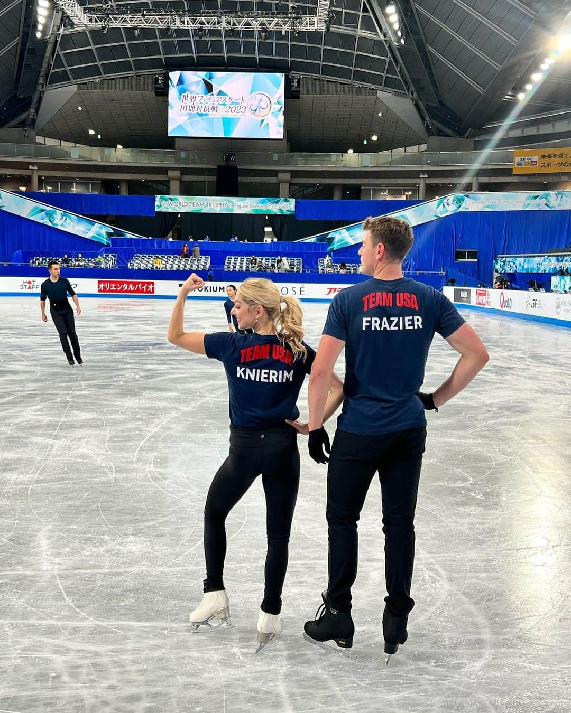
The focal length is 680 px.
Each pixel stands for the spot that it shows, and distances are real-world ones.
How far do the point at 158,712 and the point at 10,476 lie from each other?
3.45m

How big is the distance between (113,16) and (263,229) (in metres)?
16.3

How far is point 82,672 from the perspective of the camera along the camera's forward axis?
9.08ft

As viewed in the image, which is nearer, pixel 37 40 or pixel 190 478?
pixel 190 478

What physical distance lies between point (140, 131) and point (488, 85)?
89.6 feet

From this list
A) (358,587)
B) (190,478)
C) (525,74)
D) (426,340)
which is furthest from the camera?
(525,74)

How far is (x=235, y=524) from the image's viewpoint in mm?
4539

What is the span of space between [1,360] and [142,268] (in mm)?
22482

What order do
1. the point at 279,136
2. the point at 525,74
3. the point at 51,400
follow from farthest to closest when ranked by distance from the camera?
the point at 279,136 > the point at 525,74 > the point at 51,400

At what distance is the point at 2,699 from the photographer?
2.56 metres

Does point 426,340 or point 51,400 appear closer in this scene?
point 426,340

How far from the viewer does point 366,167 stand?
4516cm

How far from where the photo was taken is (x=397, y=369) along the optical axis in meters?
2.83

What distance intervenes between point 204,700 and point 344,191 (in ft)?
169

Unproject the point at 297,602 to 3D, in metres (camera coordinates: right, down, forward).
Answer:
(0.06, 1.26, 3.45)

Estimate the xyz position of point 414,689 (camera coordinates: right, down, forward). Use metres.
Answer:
(0.51, 1.32, 2.69)

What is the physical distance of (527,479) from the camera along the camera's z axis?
5.64 m

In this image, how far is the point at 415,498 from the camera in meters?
2.90

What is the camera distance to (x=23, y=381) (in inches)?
379

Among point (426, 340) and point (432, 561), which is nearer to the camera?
point (426, 340)

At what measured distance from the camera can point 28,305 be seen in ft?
79.5

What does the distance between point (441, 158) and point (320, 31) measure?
37.1 feet

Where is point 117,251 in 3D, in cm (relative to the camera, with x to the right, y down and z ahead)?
(-913, -569, 3672)
